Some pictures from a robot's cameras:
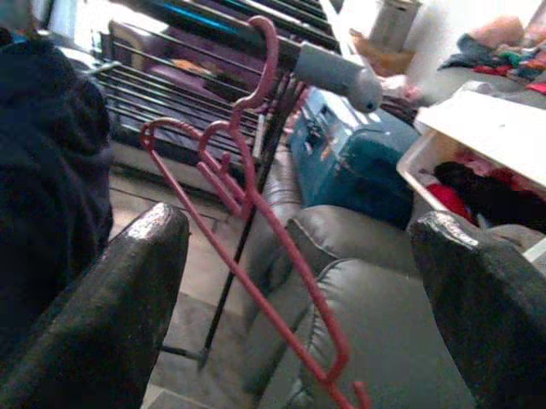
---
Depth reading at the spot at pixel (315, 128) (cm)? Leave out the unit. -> 99.3
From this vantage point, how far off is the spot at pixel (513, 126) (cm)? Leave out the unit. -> 53.1
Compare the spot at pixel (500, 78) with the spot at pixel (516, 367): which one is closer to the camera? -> spot at pixel (516, 367)
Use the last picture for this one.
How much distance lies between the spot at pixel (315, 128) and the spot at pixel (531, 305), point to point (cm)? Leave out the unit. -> 96.1
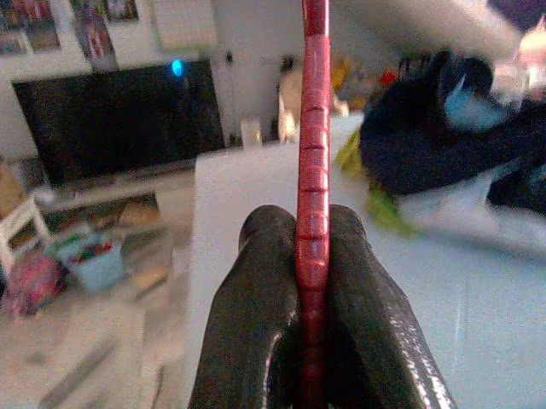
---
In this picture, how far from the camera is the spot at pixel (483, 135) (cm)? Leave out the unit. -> 34.0
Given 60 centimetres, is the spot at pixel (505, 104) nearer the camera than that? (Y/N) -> Y
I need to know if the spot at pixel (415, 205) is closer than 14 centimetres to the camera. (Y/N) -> N
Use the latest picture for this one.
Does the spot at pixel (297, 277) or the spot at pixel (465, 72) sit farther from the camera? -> spot at pixel (465, 72)
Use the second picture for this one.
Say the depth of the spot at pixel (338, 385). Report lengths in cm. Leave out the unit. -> 5.9
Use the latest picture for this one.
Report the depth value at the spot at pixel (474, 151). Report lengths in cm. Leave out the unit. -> 32.6
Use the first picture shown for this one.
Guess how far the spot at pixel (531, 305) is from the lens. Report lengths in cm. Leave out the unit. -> 6.1
